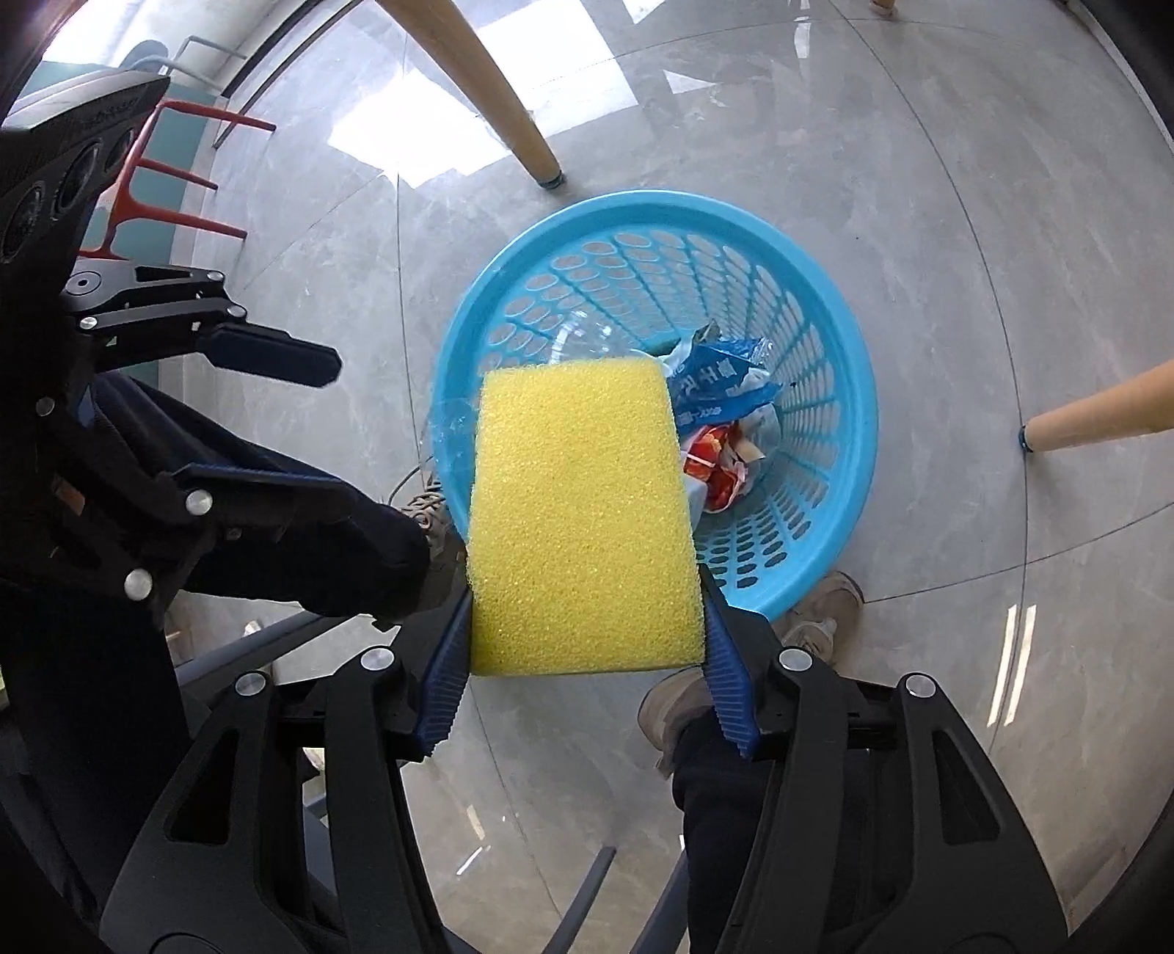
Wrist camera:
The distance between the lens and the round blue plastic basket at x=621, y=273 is 30.0 centimetres.
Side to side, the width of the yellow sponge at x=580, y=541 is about 5.3 centimetres.
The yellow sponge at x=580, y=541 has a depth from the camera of 10.3 centimetres.
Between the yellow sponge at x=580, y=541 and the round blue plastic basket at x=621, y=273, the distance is 25.1 centimetres.
